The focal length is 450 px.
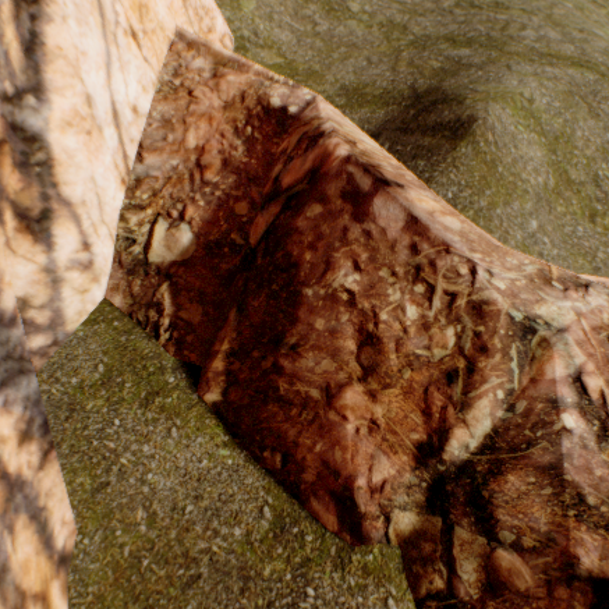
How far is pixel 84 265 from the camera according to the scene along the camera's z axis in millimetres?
6705

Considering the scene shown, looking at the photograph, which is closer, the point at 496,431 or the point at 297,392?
the point at 496,431

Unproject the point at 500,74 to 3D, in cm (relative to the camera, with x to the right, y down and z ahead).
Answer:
(423, -482, 979)

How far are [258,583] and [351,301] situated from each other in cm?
291

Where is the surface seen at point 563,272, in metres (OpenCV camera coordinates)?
(2.98, -0.36, 4.91)

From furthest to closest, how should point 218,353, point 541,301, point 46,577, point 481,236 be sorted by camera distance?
1. point 218,353
2. point 481,236
3. point 541,301
4. point 46,577

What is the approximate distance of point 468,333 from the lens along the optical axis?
446cm

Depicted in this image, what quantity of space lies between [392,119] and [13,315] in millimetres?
7693

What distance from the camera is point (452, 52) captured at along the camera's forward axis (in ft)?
37.4

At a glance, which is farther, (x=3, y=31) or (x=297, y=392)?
(x=3, y=31)

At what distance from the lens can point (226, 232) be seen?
6913mm

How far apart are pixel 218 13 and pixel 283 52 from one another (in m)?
1.73

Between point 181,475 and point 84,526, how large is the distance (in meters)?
1.02

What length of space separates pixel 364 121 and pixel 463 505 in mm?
7974

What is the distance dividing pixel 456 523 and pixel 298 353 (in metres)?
2.36

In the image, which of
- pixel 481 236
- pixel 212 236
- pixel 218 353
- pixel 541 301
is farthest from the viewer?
pixel 212 236

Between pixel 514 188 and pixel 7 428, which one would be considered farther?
pixel 514 188

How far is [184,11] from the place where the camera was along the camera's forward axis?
32.1ft

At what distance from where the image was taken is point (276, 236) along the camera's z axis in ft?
19.2

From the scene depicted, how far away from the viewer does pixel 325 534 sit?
411 centimetres

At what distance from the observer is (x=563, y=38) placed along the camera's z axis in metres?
11.6

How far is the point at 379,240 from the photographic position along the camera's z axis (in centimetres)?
501

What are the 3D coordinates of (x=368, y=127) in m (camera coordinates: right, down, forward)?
(1.34, -3.47, 9.36)
